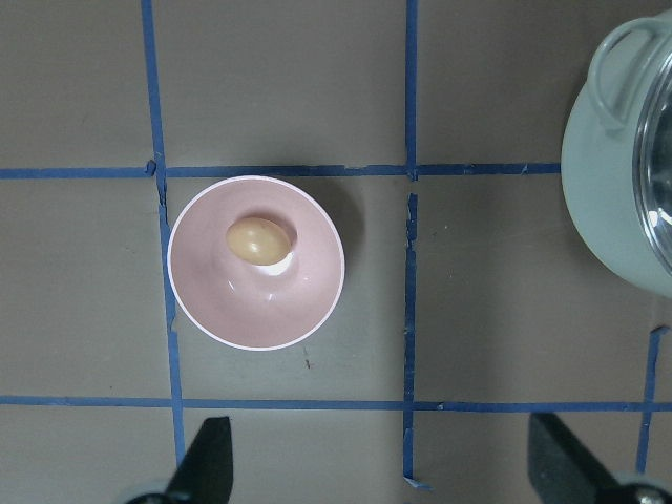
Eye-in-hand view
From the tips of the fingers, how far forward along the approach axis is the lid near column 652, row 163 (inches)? 6.8 inches.
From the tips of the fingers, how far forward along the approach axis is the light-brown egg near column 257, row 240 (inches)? 11.3 inches.
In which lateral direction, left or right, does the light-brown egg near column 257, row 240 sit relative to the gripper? Left.
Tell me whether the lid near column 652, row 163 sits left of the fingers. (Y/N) N.
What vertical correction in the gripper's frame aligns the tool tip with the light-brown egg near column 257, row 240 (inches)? Up 1.5 inches.
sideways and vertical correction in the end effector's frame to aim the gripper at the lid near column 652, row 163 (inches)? Right 7.8 inches, up 3.9 inches.
